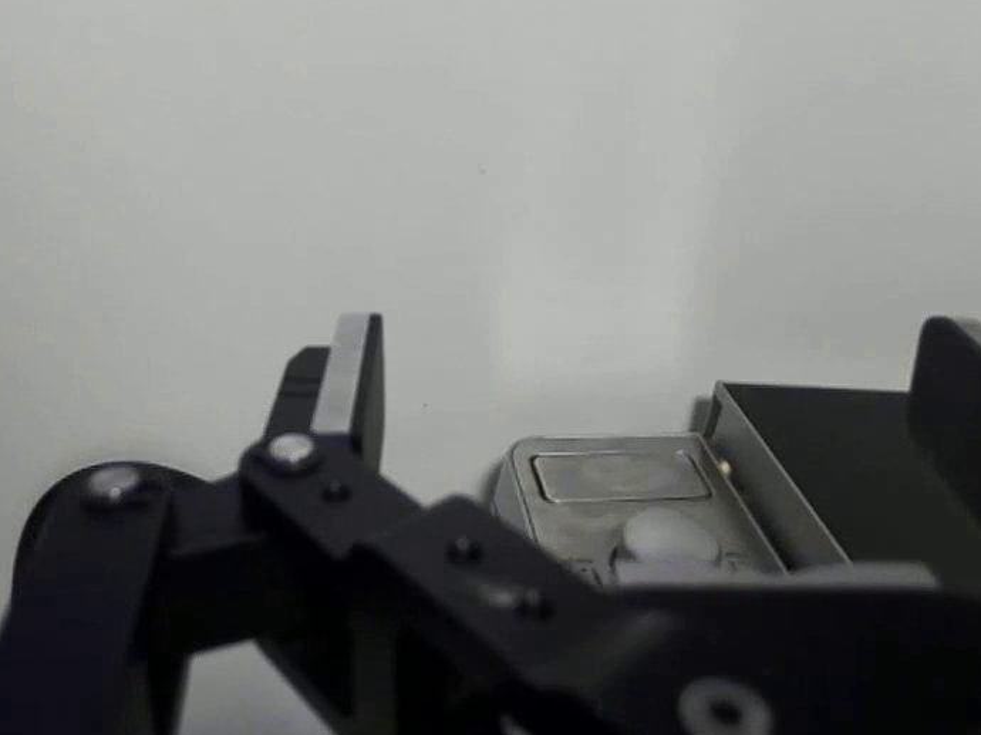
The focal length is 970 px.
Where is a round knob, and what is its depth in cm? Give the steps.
Position in the image: (658, 535)
Opposite edges: (620, 534), (714, 536)
Size in pixels = √((714 - 620)² + (536 - 534)²) = 94 px
Physical size ≈ 2.9 cm
Distance = focal length · physical size / size in pixels = 970 · 2.9 / 94 = 29.9 cm
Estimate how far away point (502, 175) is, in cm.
33.8
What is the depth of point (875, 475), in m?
0.348
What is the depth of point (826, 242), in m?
0.365
